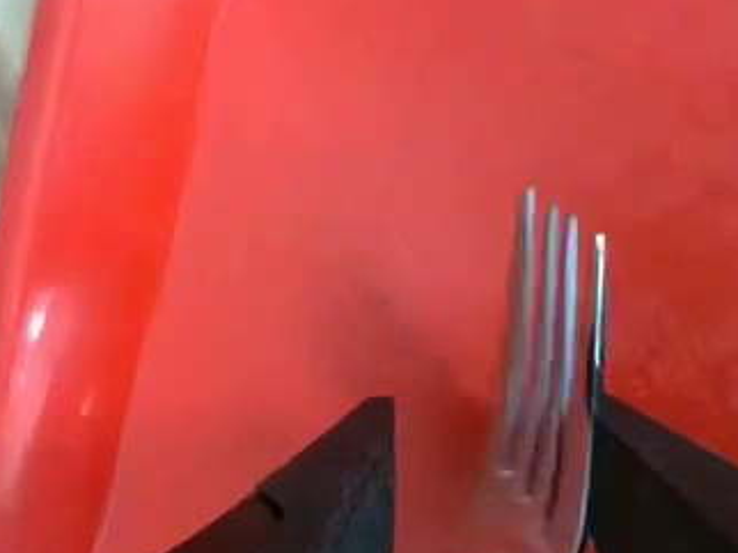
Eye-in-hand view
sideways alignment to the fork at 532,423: right: 0.6 centimeters
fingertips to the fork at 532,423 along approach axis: 0.8 centimeters
